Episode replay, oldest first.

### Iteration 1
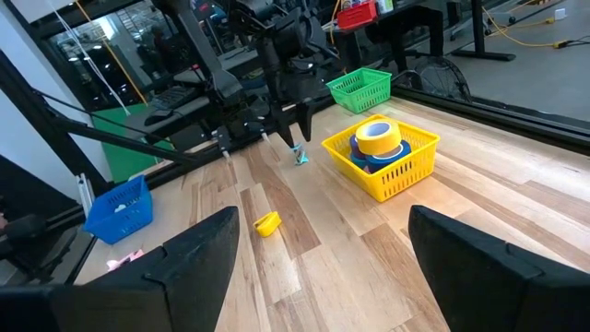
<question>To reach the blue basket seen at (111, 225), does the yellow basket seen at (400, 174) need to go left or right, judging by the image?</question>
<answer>Left</answer>
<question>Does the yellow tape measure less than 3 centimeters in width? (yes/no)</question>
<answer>No</answer>
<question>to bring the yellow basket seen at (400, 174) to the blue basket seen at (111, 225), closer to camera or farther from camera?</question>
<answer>Farther</answer>
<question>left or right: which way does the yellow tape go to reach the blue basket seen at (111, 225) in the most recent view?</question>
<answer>Left</answer>

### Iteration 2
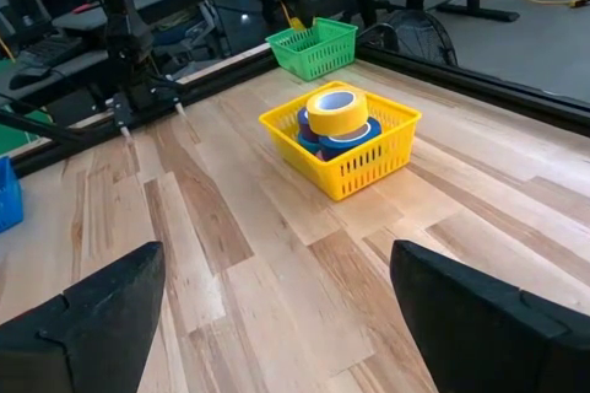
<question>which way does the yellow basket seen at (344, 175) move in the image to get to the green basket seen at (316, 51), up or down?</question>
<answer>Up</answer>

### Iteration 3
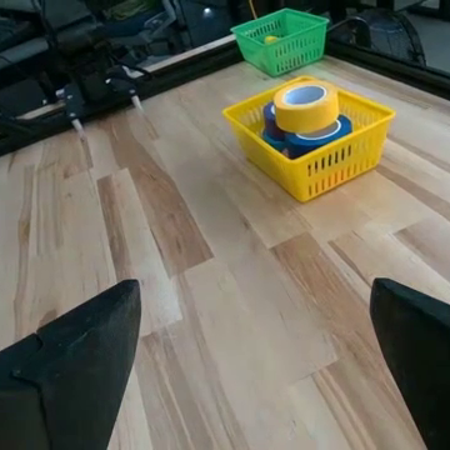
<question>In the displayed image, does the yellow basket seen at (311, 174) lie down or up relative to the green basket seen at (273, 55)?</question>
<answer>Down</answer>
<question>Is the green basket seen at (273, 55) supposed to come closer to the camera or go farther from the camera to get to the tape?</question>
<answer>Closer</answer>
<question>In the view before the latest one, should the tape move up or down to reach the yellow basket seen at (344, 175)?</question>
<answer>Down</answer>
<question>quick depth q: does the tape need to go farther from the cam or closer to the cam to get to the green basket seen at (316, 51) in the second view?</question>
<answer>Farther</answer>
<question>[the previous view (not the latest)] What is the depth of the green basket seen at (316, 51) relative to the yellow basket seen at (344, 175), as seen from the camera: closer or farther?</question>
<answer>Farther</answer>
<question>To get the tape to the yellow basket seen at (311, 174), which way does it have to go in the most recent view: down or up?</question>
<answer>Down</answer>
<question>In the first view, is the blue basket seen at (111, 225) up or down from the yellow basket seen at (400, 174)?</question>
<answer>Down</answer>
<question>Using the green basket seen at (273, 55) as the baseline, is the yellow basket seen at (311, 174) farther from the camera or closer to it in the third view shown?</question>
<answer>Closer</answer>
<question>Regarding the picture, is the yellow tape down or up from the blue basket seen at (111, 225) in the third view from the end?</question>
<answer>Up</answer>
